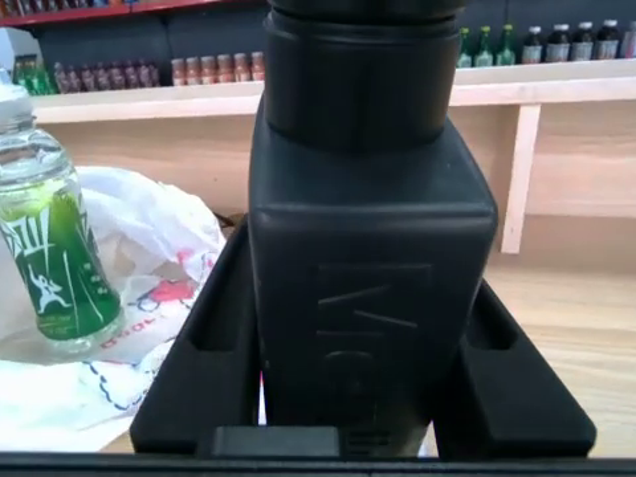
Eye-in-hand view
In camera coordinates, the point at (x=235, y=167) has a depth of 61.5 cm.
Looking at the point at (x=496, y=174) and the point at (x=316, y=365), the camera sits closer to the point at (x=316, y=365).
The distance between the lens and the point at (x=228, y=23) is 196.0 cm.
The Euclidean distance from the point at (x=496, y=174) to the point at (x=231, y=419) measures 46.8 cm.
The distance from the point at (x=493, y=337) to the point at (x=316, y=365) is 3.9 cm.
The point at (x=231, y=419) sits 6.7 cm from the camera.
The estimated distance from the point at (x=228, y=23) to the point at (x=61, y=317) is 192.6 cm.
